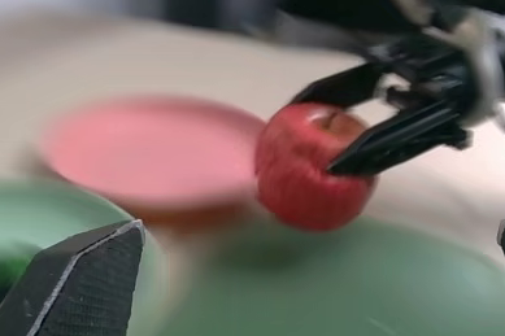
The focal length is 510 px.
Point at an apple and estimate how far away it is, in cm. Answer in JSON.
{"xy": [305, 134], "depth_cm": 28.6}
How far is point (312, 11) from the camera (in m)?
0.902
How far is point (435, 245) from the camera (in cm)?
35.8
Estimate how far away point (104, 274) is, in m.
0.081
